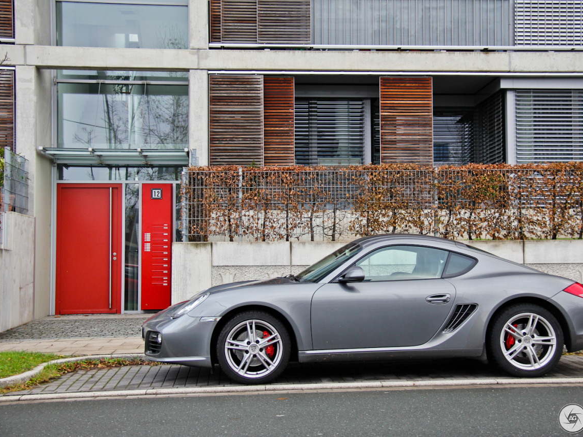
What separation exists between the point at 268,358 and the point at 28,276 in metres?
7.02

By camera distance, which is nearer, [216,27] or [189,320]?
[189,320]

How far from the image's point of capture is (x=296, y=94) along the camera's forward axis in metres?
12.6

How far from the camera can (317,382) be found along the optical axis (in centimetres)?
546

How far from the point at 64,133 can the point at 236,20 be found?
177 inches

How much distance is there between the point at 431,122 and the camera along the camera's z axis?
1165 centimetres

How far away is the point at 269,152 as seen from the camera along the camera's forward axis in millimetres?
11657

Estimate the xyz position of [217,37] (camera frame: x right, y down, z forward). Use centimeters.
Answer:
(-159, -388, 1176)

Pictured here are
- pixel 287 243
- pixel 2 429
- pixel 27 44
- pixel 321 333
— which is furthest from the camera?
pixel 27 44

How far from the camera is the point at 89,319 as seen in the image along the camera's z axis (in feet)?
34.9

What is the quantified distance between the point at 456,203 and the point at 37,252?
8.08 metres

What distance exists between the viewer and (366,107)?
12.7 meters

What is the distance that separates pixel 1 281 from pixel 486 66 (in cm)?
1034

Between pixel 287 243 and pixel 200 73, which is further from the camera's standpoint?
pixel 200 73

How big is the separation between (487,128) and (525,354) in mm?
8481

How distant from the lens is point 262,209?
959cm

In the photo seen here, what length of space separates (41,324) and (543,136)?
10.9 m

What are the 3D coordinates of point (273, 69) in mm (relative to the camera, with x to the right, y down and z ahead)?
(-381, -3171, 11654)

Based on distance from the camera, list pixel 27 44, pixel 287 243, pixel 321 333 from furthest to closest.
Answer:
1. pixel 27 44
2. pixel 287 243
3. pixel 321 333

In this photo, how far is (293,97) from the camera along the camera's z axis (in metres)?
11.6

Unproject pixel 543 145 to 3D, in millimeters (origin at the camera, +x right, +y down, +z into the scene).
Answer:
(5534, -1601, 11860)

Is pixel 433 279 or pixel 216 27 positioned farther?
pixel 216 27

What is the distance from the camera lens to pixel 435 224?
9.46m
